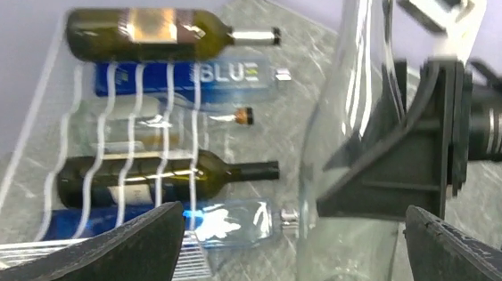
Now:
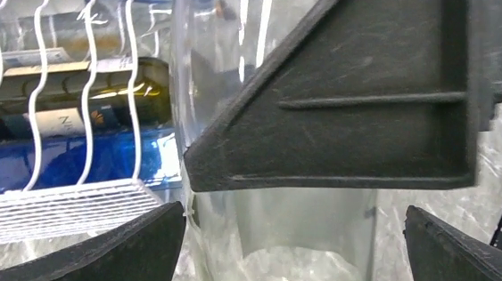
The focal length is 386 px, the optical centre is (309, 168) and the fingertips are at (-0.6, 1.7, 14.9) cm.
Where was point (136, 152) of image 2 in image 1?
[192, 218]
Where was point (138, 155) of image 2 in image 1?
[193, 220]
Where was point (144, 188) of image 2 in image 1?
[198, 242]
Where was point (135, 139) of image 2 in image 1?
[191, 207]
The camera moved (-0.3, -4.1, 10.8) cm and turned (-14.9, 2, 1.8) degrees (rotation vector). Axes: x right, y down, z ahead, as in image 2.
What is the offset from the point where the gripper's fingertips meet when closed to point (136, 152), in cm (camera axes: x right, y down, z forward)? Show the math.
Same point in image 1: (192, 218)
Lens distortion: small
Without the rotation = (192, 218) rotated by (14.9, -2, -1.8) degrees = (177, 121)
Parallax in x = 177 - 136 = 41 px
Pixels from centre = 177 - 309 = -132 px
Depth = (focal length * move right - pixels from centre * move ahead) / parallax = (386 * (-0.3) - (-132) * 10.8) / 41 = (-115.8 - (-1425.6)) / 41 = 1309.8 / 41 = 31.9 cm
Right of the camera = (x - centre x) * depth / focal length = (136 - 309) * 31.9 / 386 = -14.3 cm
Down from the camera = (y - centre y) * depth / focal length = (152 - 168) * 31.9 / 386 = -1.3 cm
From the fingertips = (right, down, depth) - fingertips = (-14.3, -1.3, 31.9) - (-0.6, 1.7, 14.9) = (-13.7, -3.0, 17.0) cm
Between the fingers? no
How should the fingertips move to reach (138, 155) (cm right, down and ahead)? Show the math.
Same point in image 1: (193, 220)
Lens distortion: small
Without the rotation = (193, 220) rotated by (14.9, -2, -1.8) degrees = (178, 123)
Parallax in x = 178 - 138 = 40 px
Pixels from centre = 178 - 309 = -131 px
Depth = (focal length * move right - pixels from centre * move ahead) / parallax = (386 * (-0.3) - (-131) * 10.8) / 40 = (-115.8 - (-1414.8)) / 40 = 1299 / 40 = 32.5 cm
Right of the camera = (x - centre x) * depth / focal length = (138 - 309) * 32.5 / 386 = -14.4 cm
Down from the camera = (y - centre y) * depth / focal length = (155 - 168) * 32.5 / 386 = -1.1 cm
From the fingertips = (right, down, depth) - fingertips = (-14.4, -1.1, 32.5) - (-0.6, 1.7, 14.9) = (-13.8, -2.8, 17.6) cm
Between the fingers? no
